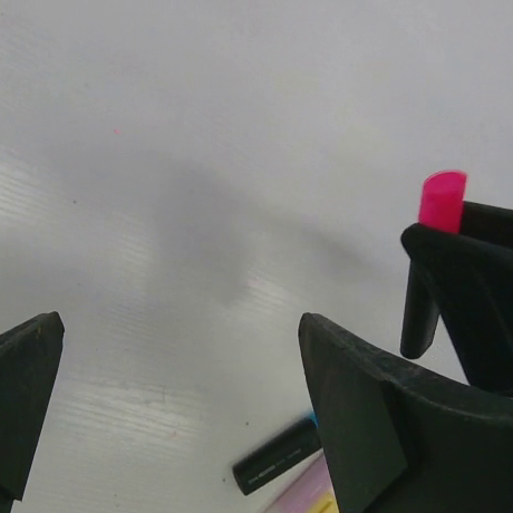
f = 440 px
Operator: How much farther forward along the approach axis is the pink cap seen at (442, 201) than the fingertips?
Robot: It's 6.2 centimetres.
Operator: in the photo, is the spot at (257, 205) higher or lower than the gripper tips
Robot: The spot at (257, 205) is higher in the photo.
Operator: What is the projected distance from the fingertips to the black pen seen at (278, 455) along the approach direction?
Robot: Still 1.8 centimetres.
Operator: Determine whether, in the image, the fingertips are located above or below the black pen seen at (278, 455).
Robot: The fingertips appear above the black pen seen at (278, 455) in the image.
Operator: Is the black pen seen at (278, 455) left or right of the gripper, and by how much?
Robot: Estimate: 6.7 centimetres to the right.
